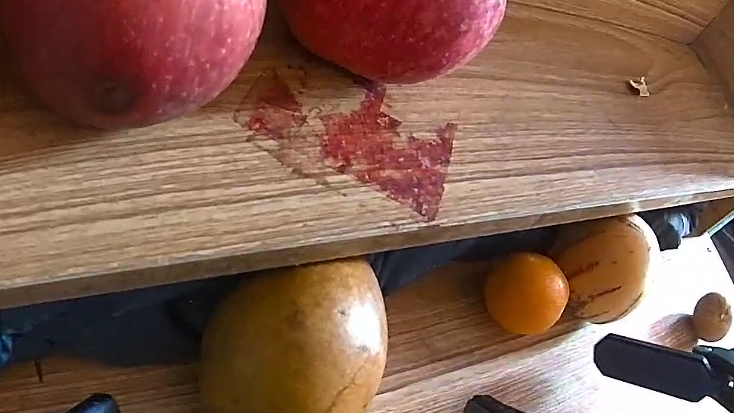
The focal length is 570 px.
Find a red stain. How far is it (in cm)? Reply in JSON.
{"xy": [378, 148], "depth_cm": 15.6}
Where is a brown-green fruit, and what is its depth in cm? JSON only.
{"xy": [295, 361], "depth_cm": 14.3}
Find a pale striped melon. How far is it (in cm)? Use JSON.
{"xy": [608, 270], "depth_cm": 20.6}
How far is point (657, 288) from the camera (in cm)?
26.4
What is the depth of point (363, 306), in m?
0.153
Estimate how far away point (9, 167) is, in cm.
12.1
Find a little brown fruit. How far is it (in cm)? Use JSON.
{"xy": [713, 317], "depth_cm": 24.4}
